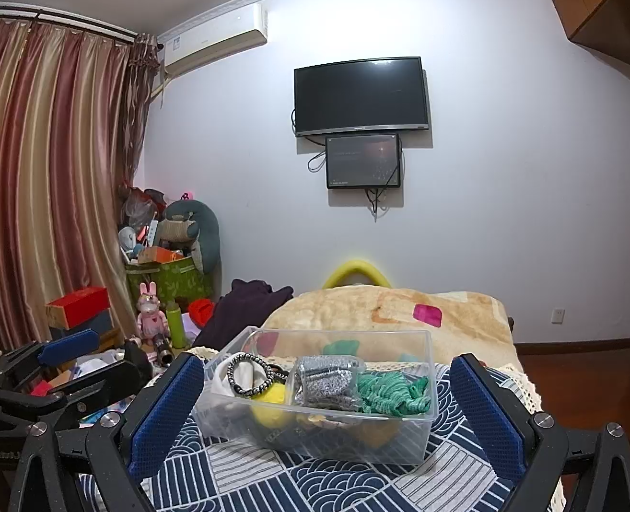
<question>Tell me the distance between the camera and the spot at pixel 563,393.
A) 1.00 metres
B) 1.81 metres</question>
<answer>A</answer>
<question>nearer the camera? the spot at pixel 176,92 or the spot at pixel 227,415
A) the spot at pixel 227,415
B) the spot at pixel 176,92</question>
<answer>A</answer>
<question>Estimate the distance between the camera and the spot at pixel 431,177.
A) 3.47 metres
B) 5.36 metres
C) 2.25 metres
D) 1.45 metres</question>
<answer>D</answer>
